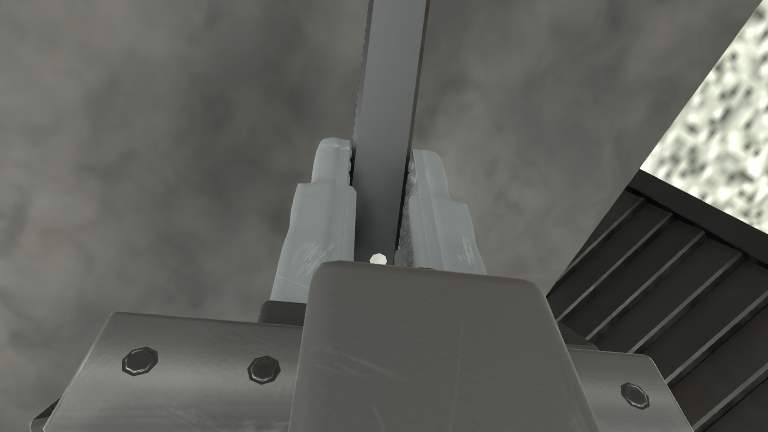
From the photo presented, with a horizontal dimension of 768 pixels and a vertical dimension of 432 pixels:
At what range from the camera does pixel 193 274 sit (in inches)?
11.09

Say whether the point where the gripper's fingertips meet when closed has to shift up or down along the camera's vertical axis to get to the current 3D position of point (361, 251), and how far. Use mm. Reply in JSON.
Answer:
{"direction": "down", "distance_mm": 26}

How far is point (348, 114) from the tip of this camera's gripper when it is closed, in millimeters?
119

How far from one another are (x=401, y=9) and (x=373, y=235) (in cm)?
7.5

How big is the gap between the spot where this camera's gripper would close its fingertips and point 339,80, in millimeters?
122

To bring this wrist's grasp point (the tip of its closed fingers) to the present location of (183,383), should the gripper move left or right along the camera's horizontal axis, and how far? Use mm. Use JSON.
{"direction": "left", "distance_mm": 26}

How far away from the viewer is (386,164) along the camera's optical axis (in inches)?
5.80

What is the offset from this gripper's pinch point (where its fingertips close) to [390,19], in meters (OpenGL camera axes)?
(0.005, 0.050, 0.015)

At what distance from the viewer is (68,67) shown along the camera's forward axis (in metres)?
0.232

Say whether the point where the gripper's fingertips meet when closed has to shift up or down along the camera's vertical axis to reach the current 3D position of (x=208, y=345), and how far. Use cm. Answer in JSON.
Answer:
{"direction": "down", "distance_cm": 3.4}

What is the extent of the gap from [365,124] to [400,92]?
0.016 metres

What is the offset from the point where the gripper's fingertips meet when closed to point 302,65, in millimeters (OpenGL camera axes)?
(-44, 73, -94)

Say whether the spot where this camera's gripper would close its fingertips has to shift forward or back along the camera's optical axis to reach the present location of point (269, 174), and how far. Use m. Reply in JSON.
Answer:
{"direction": "forward", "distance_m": 0.111}

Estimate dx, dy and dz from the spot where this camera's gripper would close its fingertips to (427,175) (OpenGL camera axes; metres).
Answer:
(0.017, -0.001, 0.021)

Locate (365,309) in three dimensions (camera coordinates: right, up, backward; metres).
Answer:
(-0.002, -0.011, -0.050)

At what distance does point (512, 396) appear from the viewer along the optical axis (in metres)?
0.045

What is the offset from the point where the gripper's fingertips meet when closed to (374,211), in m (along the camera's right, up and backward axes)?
(0.000, -0.012, 0.009)

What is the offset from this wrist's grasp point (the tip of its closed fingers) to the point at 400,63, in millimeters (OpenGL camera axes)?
(8, 37, 13)

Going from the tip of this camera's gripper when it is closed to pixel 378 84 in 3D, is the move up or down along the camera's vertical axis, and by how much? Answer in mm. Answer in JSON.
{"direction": "up", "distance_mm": 30}
